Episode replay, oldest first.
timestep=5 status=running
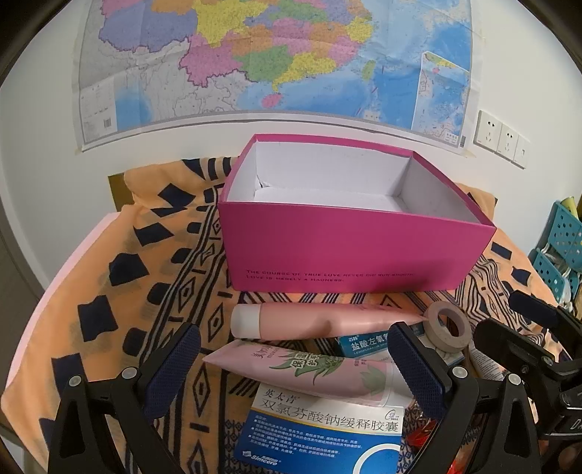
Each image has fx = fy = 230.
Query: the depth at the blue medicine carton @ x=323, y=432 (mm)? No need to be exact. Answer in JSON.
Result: {"result_mm": 103}
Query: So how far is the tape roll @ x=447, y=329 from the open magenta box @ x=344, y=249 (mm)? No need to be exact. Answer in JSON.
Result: {"result_mm": 137}
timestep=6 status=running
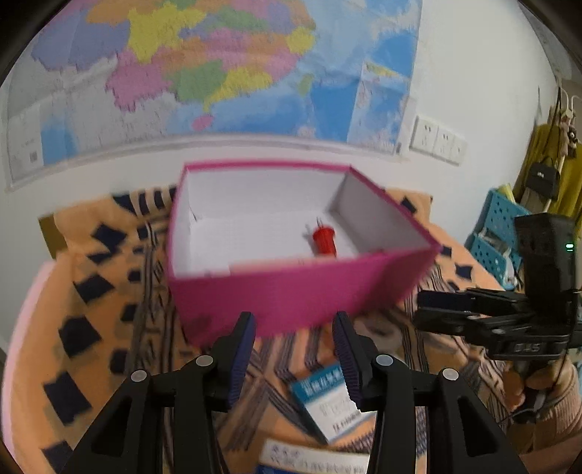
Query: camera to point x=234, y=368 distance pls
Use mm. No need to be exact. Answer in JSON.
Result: {"result_mm": 72}
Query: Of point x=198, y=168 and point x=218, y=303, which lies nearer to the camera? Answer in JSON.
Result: {"result": "point x=218, y=303"}
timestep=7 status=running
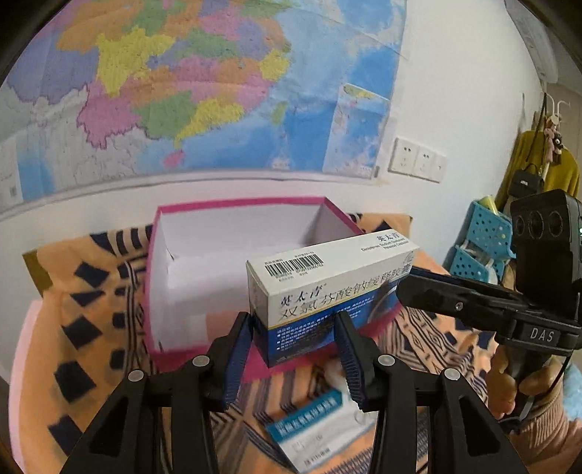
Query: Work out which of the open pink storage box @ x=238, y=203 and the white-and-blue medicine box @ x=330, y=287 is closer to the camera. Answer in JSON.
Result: {"result": "white-and-blue medicine box"}
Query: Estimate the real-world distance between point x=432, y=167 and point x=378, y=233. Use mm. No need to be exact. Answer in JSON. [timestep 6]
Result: {"result_mm": 348}
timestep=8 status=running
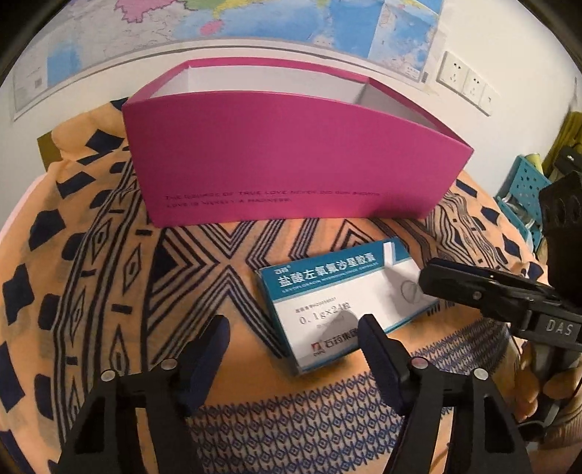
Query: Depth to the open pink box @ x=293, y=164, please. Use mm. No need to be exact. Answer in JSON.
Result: {"result_mm": 152}
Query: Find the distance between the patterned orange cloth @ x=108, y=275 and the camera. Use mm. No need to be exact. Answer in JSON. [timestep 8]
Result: {"result_mm": 126}
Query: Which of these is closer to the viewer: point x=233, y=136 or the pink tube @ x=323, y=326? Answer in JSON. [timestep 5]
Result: {"result": "pink tube @ x=323, y=326"}
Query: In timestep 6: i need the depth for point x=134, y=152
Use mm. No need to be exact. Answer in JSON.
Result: {"result_mm": 308}
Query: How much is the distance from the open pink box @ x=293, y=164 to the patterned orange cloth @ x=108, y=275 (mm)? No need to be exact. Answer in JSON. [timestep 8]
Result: {"result_mm": 156}
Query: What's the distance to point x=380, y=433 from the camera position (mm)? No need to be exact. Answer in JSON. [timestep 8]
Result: {"result_mm": 87}
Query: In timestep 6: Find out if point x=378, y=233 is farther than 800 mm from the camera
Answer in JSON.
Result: {"result": false}
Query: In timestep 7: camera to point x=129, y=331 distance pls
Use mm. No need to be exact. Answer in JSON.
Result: {"result_mm": 236}
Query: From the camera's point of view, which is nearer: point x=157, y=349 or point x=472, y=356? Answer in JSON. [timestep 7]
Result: {"result": "point x=157, y=349"}
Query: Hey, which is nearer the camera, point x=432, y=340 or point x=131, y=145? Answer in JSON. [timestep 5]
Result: {"result": "point x=432, y=340"}
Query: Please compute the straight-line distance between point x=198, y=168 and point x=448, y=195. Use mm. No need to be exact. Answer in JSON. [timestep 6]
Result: {"result_mm": 702}
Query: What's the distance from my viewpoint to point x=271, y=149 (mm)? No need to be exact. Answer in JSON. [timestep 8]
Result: {"result_mm": 139}
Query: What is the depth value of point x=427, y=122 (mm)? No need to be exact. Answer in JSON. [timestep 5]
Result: {"result_mm": 364}
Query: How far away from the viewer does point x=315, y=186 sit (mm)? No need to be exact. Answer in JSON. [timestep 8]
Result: {"result_mm": 173}
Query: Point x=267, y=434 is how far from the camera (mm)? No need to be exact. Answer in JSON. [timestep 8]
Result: {"result_mm": 84}
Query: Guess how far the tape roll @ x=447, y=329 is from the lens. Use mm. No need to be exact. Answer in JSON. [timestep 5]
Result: {"result_mm": 177}
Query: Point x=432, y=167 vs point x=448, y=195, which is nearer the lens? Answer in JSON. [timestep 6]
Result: {"result": "point x=432, y=167"}
